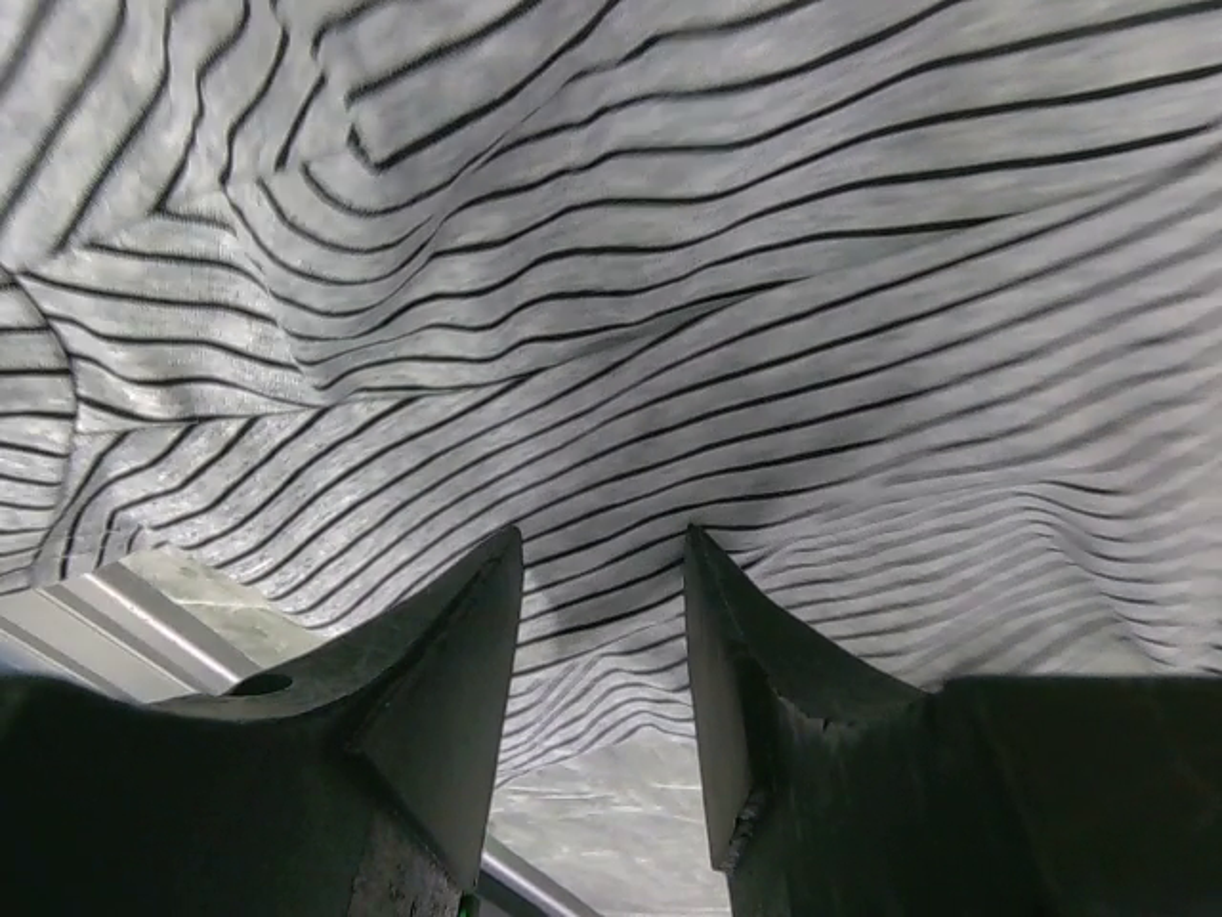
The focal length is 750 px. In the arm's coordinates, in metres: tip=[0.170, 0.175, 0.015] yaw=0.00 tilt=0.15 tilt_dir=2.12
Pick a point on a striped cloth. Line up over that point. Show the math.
Striped cloth: pixel (842, 285)
Spot straight below the gripper: (600, 535)
Error right in the picture: about 0.039 m
Error up in the picture: about 0.055 m
Picture right, in the arm's axes = (cos(yaw), sin(yaw)) = (cos(0.00), sin(0.00)) = (1.000, 0.000)
Picture up, in the arm's axes = (-sin(yaw), cos(yaw)) = (0.000, 1.000)
Move = error right * picture right + error up * picture up = 0.039 * (1.000, 0.000) + 0.055 * (0.000, 1.000) = (0.039, 0.055) m
Goal = tip + move = (0.170, 0.175) + (0.039, 0.055) = (0.209, 0.230) m
Length of the move = sqrt(0.039^2 + 0.055^2) = 0.067 m
Lined up to begin with (within 0.02 m)? 0.067 >= 0.02, so no
